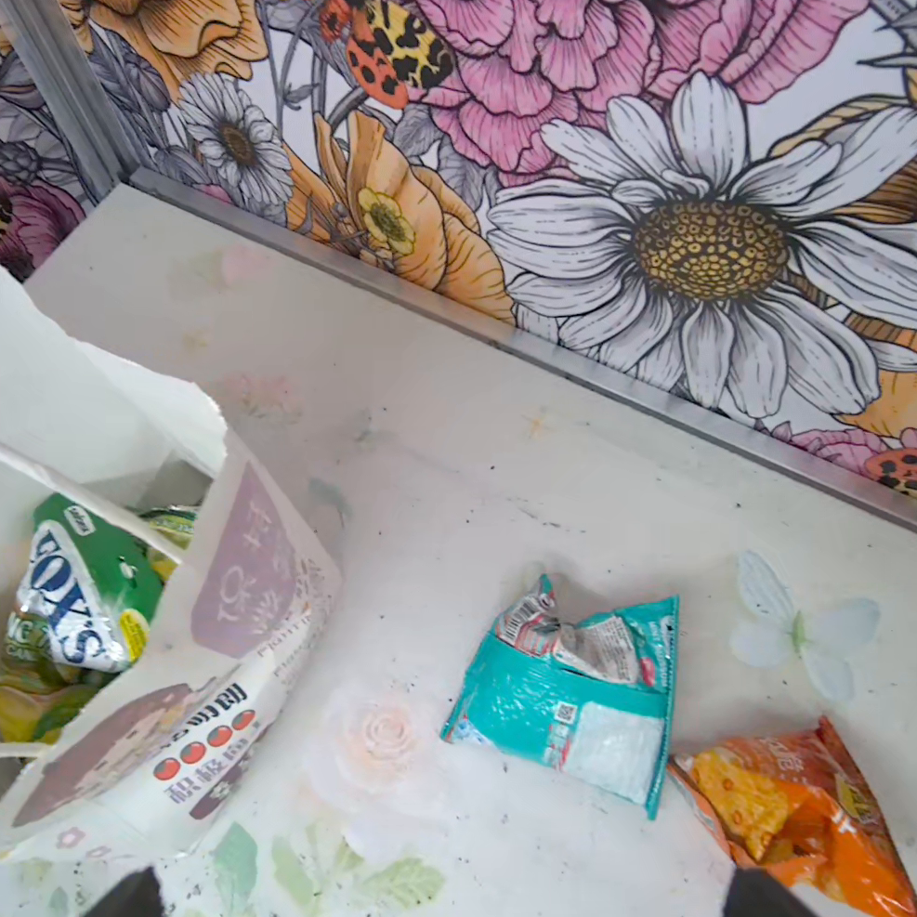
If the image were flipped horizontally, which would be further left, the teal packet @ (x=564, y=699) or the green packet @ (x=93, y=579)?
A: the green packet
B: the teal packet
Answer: B: the teal packet
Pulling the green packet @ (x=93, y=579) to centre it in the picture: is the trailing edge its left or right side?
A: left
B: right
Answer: A: left
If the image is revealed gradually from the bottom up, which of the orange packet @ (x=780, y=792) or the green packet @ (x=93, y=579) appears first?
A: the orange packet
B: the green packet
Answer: A: the orange packet
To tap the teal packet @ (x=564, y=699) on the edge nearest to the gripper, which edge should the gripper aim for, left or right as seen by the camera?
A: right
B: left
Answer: B: left
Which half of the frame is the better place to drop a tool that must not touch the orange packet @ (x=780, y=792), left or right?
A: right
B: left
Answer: B: left
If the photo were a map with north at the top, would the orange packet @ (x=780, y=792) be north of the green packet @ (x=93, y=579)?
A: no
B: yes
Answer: A: no
